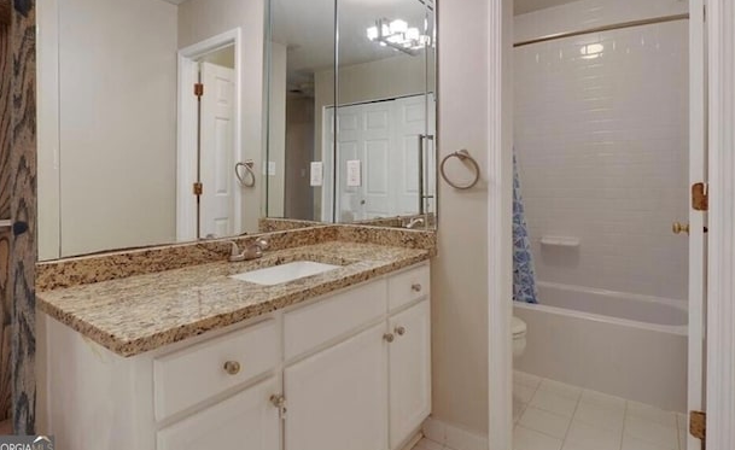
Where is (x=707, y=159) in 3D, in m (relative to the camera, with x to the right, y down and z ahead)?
(1.16, -0.22, 1.37)

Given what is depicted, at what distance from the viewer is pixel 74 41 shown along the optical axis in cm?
119

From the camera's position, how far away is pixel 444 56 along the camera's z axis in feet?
5.65

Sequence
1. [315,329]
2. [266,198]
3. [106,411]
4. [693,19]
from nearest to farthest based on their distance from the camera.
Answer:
[106,411] → [315,329] → [693,19] → [266,198]

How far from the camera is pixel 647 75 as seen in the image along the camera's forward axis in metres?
2.73

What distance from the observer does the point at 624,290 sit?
9.50 feet

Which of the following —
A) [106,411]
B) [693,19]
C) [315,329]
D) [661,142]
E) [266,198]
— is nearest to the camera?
[106,411]

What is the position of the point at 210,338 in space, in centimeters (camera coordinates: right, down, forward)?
(-35, 25, 91)

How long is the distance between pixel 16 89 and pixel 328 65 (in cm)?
151

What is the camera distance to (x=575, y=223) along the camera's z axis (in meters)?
3.08

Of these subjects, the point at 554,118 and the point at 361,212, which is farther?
the point at 554,118

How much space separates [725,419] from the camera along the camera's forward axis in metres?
1.36

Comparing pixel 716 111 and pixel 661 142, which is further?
pixel 661 142

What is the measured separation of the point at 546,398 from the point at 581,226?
141 cm

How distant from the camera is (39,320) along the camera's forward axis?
1053 mm

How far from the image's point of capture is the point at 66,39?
1.17 meters

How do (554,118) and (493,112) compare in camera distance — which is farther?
(554,118)

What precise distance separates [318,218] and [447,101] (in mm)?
905

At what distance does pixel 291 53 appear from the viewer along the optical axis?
2.06 meters

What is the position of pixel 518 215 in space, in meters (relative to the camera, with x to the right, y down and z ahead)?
(0.95, -0.06, 2.56)

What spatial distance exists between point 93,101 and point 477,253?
1436 millimetres

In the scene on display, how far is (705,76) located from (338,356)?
1546 mm

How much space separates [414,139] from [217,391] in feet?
4.86
